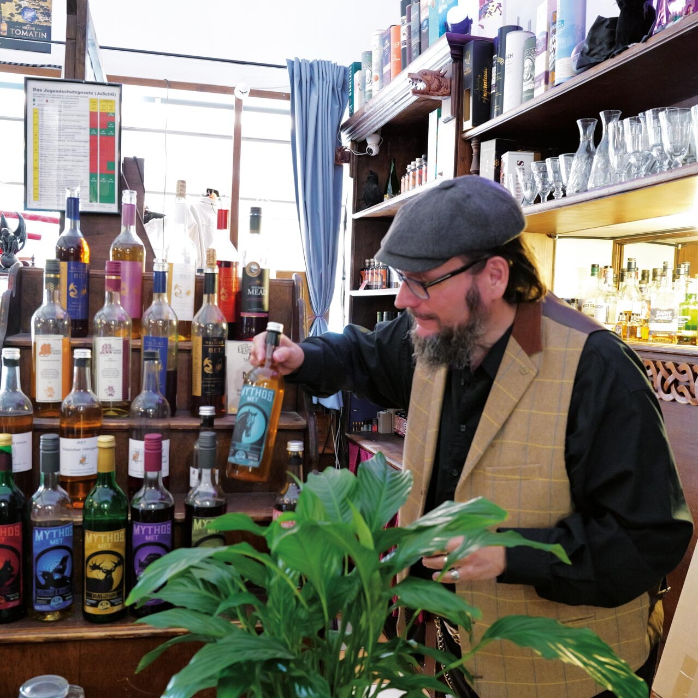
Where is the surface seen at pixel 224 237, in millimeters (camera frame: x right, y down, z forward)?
(-316, -282, 1694)

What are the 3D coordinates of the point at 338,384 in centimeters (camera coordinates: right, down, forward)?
(-3, 9, 162)

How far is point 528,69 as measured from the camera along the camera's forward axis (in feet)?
7.41

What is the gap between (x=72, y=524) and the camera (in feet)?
4.34

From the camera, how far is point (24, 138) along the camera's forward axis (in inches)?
80.1

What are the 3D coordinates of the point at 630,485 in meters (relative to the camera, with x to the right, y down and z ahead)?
(0.48, 0.23, 1.15)

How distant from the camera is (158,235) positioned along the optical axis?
147 inches

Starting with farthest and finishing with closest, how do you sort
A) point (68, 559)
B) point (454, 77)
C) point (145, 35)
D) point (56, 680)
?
point (145, 35) > point (454, 77) > point (68, 559) > point (56, 680)

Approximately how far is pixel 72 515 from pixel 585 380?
3.43ft

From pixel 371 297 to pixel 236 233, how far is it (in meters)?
1.95

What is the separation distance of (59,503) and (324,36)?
173 inches

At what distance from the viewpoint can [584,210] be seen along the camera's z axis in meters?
1.96

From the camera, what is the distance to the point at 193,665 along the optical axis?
22.4 inches

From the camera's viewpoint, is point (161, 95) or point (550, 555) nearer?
point (550, 555)

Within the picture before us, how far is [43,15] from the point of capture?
2.31 m

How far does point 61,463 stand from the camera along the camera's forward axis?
139 centimetres

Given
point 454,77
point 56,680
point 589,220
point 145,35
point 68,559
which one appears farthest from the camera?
point 145,35

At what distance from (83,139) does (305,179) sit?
2.93 meters

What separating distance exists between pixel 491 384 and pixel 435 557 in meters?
0.57

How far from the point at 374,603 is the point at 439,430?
2.79 ft

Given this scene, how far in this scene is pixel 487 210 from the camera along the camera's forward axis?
120 centimetres

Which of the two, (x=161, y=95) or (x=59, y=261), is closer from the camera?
(x=59, y=261)

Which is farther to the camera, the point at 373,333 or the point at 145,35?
the point at 145,35
